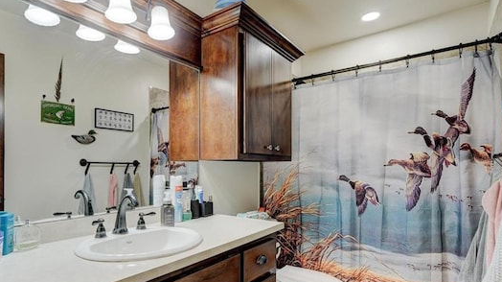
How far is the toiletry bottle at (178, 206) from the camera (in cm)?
166.2
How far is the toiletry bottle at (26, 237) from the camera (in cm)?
110.1
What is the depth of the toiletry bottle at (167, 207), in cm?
154.9
